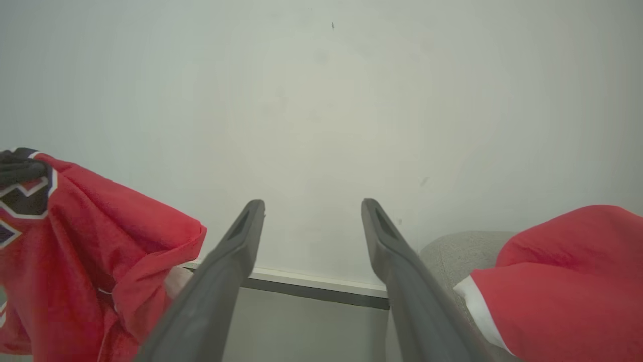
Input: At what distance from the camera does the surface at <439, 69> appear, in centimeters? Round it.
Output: 37 centimetres.
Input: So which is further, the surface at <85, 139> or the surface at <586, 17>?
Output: The surface at <85, 139>.
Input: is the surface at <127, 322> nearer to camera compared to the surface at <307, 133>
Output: Yes.
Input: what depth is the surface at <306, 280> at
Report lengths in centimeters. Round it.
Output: 58 centimetres.
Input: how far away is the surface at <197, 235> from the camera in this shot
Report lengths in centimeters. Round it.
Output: 22 centimetres.
